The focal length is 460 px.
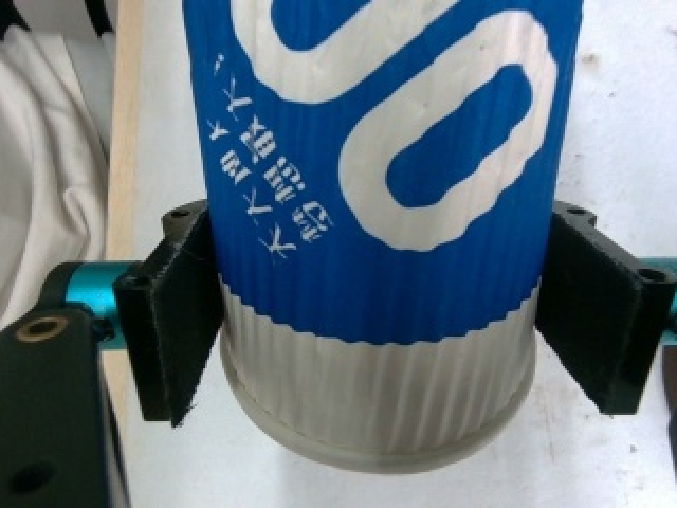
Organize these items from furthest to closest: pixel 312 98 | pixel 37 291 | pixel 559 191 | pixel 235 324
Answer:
pixel 37 291 > pixel 559 191 > pixel 235 324 > pixel 312 98

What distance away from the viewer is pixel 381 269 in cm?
7.0

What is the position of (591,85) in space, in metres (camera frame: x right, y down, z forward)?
(0.119, -0.079, 0.214)

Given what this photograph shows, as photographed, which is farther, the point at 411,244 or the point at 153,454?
the point at 153,454

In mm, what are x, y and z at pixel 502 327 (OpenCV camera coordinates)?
(28, 13, 80)

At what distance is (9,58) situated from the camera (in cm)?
28.3

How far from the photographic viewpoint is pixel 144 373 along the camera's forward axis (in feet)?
0.250

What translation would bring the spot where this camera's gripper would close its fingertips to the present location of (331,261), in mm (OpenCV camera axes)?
(-9, -5, -42)

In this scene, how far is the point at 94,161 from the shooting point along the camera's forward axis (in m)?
0.268

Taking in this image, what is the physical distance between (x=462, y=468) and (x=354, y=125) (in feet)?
0.521

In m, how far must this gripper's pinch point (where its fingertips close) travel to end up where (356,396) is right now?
0.039

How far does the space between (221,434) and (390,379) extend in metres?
0.122

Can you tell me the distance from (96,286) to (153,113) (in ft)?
0.475

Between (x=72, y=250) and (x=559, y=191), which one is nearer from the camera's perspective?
(x=559, y=191)

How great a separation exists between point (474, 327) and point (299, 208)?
0.114 ft

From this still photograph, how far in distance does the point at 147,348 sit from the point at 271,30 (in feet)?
0.170

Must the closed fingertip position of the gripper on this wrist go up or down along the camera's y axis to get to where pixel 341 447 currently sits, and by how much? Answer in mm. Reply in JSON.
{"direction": "down", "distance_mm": 29}

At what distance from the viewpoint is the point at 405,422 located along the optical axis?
8.0cm

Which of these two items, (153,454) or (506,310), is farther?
(153,454)

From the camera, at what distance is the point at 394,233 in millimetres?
68

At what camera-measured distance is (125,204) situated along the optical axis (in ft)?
0.632

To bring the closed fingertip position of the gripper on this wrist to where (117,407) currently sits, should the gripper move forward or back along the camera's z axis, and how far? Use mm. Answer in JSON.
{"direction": "forward", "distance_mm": 62}

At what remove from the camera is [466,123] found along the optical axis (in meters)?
0.062

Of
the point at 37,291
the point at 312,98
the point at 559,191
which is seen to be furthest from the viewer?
the point at 37,291

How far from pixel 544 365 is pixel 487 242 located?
0.140m

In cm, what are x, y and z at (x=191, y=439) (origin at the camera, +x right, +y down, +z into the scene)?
(-5.6, 7.0, 17.4)

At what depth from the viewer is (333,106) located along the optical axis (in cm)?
6.2
